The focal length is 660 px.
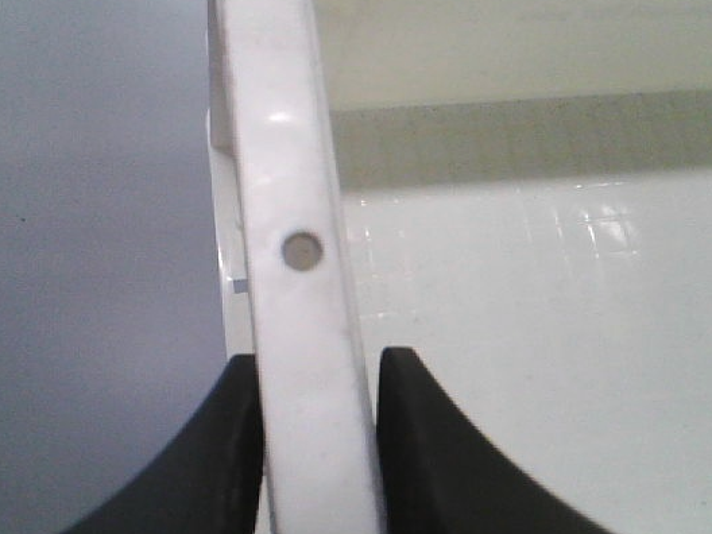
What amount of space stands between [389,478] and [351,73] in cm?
23.0

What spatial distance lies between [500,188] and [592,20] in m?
0.086

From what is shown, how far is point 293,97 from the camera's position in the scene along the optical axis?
104 mm

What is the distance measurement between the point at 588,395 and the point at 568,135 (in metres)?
0.132

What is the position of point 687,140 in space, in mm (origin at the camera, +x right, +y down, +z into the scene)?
(181, -70, 375)

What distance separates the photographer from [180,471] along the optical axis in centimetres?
8.2

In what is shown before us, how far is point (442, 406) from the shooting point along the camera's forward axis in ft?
0.321

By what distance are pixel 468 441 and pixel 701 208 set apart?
0.312 meters

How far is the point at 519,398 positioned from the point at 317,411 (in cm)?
24.4

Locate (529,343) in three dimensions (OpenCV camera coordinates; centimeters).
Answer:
(8.0, 3.5, 31.8)

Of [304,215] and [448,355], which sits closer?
[304,215]

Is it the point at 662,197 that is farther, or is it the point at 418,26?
the point at 662,197

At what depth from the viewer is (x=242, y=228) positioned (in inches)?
3.83

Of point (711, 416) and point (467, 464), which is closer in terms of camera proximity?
point (467, 464)

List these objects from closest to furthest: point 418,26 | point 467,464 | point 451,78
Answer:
point 467,464 → point 418,26 → point 451,78

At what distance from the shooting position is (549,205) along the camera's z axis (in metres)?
0.330

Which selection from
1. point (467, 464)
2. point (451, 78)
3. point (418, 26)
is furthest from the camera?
point (451, 78)

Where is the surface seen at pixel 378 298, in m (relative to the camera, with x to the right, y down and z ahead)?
(0.010, 0.015, 0.321)

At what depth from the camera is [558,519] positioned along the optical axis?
0.239 ft

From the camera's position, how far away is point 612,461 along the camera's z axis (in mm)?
319

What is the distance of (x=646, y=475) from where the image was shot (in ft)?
1.047

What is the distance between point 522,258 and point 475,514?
0.846ft

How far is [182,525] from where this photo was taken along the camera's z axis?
0.070 metres
